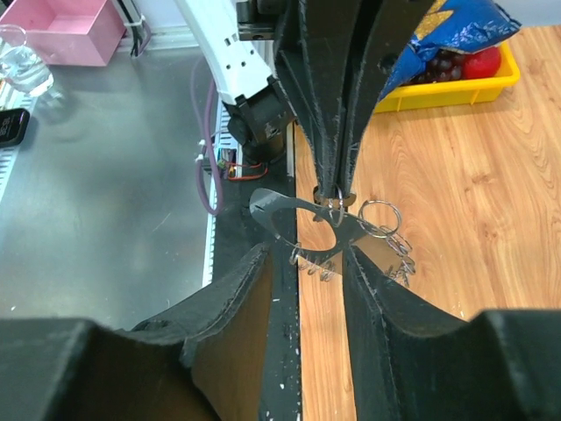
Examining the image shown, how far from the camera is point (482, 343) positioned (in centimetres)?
3.5

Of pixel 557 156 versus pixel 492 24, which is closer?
pixel 492 24

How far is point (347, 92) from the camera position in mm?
160

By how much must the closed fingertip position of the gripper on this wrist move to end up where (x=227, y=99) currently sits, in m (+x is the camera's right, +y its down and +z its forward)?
(-0.070, -0.154, 0.319)

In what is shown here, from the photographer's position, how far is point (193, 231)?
22.14 inches

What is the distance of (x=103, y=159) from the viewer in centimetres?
63.8

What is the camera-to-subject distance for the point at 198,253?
1.793 feet

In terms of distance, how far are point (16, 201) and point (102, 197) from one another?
14.0 cm

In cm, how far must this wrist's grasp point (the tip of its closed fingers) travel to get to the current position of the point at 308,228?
39.7

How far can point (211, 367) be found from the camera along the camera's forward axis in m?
0.064

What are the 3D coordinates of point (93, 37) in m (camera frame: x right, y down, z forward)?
(-0.327, -0.304, 0.680)

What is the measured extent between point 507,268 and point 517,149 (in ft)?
0.661

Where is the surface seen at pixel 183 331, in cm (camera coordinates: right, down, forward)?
(-1.7, 2.2, 7.0)

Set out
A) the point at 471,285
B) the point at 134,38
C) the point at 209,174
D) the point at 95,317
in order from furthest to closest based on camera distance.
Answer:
1. the point at 134,38
2. the point at 209,174
3. the point at 95,317
4. the point at 471,285

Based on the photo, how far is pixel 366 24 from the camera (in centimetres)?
13.5

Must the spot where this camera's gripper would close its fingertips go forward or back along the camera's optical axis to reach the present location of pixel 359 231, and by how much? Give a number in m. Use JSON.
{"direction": "forward", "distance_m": 0.058}

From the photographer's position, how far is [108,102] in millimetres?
693

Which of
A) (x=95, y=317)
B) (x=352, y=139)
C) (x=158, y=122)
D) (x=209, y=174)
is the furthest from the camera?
(x=158, y=122)

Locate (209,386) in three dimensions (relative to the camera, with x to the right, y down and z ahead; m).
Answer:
(-0.012, 0.029, 0.063)

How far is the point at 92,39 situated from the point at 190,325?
2.464 ft

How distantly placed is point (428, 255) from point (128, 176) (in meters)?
0.474

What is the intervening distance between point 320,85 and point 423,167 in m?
0.462

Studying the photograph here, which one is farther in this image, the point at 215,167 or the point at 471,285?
the point at 215,167

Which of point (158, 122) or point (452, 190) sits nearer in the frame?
point (452, 190)

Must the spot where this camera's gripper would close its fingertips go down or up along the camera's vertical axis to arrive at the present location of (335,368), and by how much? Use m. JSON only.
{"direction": "down", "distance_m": 0.179}

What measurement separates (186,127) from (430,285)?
1.512 ft

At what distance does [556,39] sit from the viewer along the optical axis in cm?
64.8
